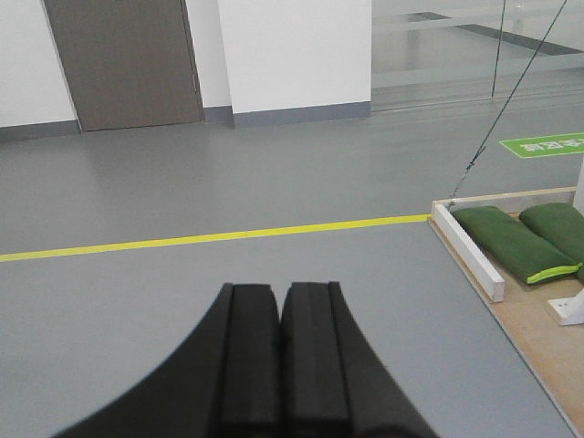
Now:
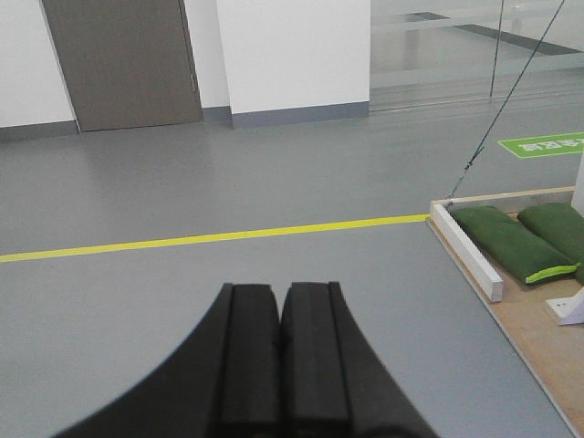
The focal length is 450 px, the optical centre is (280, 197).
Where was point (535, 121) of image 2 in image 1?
[536, 121]
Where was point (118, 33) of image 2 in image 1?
[119, 33]
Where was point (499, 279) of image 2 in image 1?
[501, 279]
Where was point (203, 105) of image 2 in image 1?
[205, 105]
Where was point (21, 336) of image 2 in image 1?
[22, 335]
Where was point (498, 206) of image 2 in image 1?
[499, 206]
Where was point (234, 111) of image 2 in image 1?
[235, 111]
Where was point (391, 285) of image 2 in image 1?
[391, 285]
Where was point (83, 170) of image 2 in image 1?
[84, 169]
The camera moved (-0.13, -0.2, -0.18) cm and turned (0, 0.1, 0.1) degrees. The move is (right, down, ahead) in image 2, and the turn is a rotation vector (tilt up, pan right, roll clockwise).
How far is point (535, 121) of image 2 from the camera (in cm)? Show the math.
Match in image 1: (536, 121)
Lens distortion: small
Without the rotation = (536, 121) rotated by (0, -0.1, -0.1) degrees = (535, 121)
Parallax in x = 535 - 535 = 0 px, too small to triangulate
Estimated depth ~ 273.0 cm
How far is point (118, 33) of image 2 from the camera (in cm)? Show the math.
Match in image 1: (119, 33)
Lens distortion: small
Without the rotation = (119, 33) rotated by (0, -0.1, -0.1) degrees = (118, 33)
Parallax in x = 118 - 118 = 0 px, too small to triangulate
Estimated depth ~ 304.1 cm
